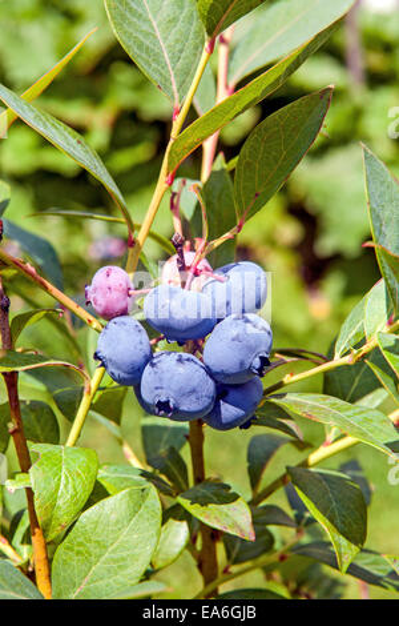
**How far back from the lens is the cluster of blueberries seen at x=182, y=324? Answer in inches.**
Approximately 8.8 in.

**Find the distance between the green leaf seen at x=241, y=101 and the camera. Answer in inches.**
Approximately 9.0 in.

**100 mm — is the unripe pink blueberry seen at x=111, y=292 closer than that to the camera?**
No.

